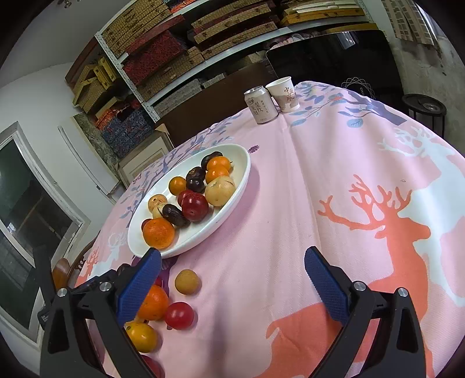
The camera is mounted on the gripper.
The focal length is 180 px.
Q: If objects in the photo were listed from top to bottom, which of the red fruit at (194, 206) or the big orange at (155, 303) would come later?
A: the big orange
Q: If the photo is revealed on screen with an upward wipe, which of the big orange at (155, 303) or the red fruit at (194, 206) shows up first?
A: the big orange
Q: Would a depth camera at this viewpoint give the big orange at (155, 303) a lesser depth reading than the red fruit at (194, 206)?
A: yes
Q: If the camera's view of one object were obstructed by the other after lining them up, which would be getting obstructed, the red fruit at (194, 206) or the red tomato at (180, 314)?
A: the red fruit
